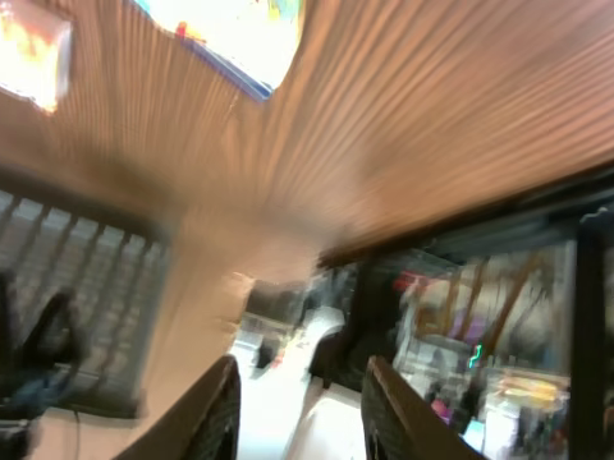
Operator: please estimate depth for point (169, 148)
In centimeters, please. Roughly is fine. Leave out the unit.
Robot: 38
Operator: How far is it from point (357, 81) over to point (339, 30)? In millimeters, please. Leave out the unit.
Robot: 36
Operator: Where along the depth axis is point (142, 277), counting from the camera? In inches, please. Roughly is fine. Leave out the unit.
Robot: 23
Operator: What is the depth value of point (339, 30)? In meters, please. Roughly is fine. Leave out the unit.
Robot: 0.20
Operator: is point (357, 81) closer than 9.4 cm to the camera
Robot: no
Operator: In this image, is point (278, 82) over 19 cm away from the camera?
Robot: yes
